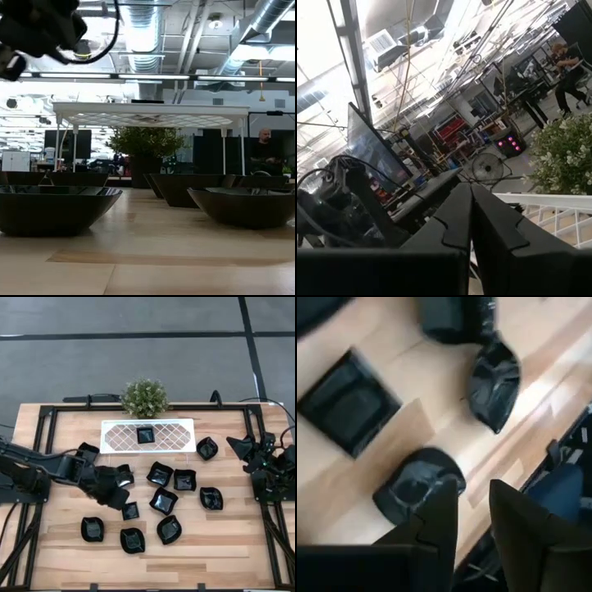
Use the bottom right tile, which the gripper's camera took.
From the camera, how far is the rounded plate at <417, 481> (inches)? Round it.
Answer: About 10 inches.
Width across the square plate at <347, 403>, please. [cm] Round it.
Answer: About 6 centimeters.
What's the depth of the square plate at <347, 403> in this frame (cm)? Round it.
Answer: About 21 centimeters.
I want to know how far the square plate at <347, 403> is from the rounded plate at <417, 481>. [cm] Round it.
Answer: About 9 centimeters.
